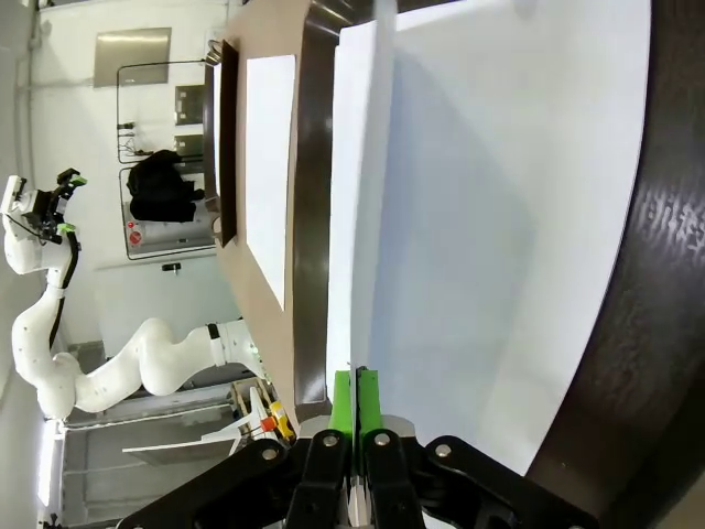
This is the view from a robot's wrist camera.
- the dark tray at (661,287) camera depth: 8.8 cm
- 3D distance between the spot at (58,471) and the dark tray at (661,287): 406.0 cm
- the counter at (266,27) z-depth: 42.6 cm
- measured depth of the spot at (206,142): 90.0 cm
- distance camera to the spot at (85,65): 297.9 cm
